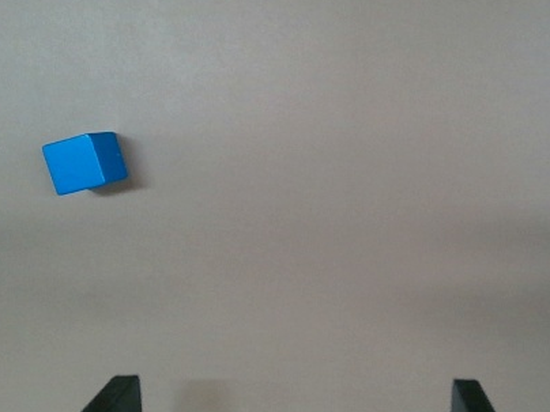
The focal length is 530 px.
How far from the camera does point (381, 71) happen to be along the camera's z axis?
499mm

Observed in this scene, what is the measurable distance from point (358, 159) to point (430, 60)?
118 millimetres

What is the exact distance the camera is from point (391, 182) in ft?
1.694

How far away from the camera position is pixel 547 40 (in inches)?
18.44

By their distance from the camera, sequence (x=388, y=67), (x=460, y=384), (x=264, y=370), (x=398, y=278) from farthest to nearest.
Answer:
(x=264, y=370) > (x=398, y=278) > (x=388, y=67) > (x=460, y=384)

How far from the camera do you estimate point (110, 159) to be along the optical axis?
0.534 m

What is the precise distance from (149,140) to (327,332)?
0.886 feet

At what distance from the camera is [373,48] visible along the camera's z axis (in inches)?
19.55

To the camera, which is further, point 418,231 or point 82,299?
point 82,299

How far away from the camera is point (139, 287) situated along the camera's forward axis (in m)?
0.580

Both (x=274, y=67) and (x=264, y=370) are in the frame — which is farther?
(x=264, y=370)

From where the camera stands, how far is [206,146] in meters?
0.541

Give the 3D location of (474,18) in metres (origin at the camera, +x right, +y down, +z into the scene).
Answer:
(0.188, -0.178, 0.476)

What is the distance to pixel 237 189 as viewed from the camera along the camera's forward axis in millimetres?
543

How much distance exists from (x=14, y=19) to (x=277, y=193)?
31.2 cm

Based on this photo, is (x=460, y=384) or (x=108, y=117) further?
(x=108, y=117)

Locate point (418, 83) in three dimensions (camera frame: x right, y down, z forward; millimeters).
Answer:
(139, -118, 495)

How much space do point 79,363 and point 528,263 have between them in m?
0.494

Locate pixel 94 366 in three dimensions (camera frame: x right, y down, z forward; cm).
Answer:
(-19.6, 17.7, 60.5)

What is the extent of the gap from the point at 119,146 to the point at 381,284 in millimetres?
303

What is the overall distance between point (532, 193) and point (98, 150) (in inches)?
16.66

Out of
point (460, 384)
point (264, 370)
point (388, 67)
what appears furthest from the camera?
point (264, 370)

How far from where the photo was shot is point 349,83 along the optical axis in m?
0.506
